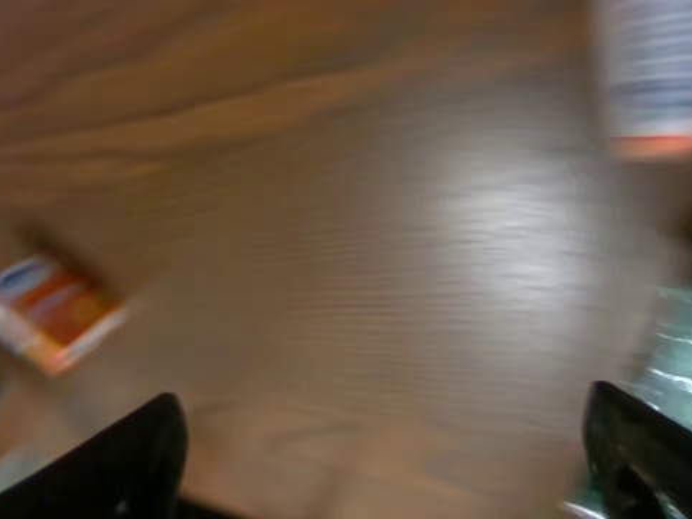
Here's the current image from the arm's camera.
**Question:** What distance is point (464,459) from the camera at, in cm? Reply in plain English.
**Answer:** It's 25.6 centimetres away.

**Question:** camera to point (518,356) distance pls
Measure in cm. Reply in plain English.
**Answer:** 19.4 centimetres.

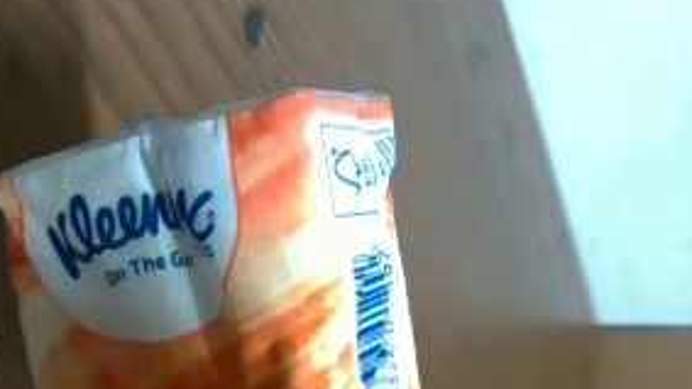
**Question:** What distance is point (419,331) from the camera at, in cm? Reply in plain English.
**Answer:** It's 38.6 centimetres away.

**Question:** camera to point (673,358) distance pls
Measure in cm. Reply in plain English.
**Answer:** 86.2 centimetres.

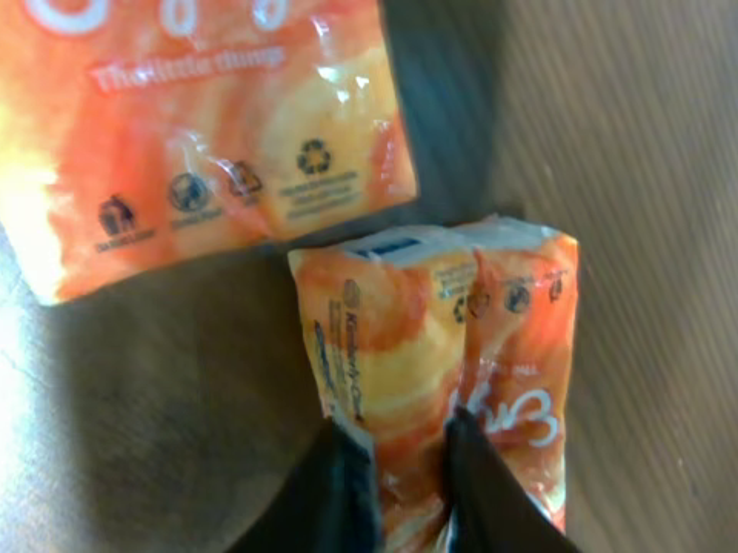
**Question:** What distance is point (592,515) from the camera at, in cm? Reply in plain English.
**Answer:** It's 15.1 centimetres away.

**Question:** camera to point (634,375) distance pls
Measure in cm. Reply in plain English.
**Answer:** 14.8 centimetres.

